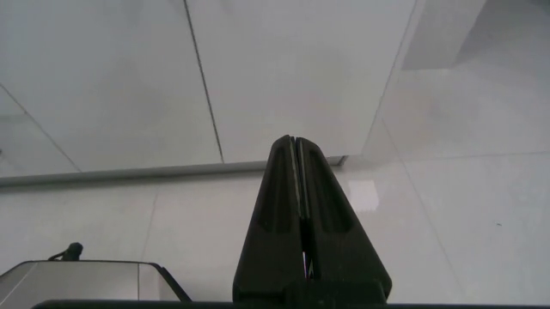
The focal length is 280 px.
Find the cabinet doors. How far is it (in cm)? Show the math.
Position in the image: (292, 69)
Endpoints: (206, 81), (387, 81)
Span in the image = 387 - 206 = 181 px
True span: about 39.4 cm
Distance = focal length * true span / span in the image = 280 * 39.4 / 181 = 61.0 cm
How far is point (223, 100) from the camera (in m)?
0.623
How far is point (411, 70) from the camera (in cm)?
126.9
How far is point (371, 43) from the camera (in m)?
0.556
